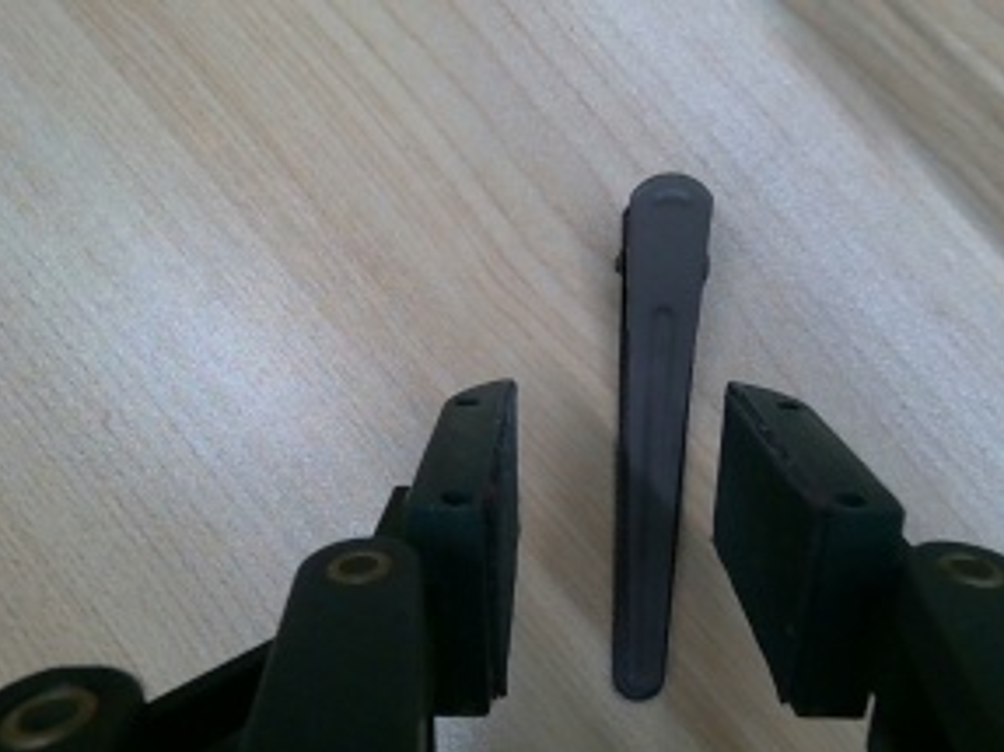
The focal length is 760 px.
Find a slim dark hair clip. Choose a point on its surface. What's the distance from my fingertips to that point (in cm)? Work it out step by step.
Where the fingertips would meet: pixel (618, 463), depth ≈ 11.2 cm
Slim dark hair clip: pixel (652, 435), depth ≈ 11.7 cm
Forward = object depth - fingertip depth = 11.7 - 11.2 = 0.5 cm
Right of the fingertips ≈ 0.6 cm
Down from the fingertips ≈ -0.4 cm
Distance = sqrt(forward^2 + right^2 + down^2) = sqrt(0.5^2 + 0.6^2 + (-0.4)^2) = 0.9 cm
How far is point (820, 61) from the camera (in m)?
0.125
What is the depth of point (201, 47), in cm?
12.9
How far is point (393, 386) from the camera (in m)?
0.124
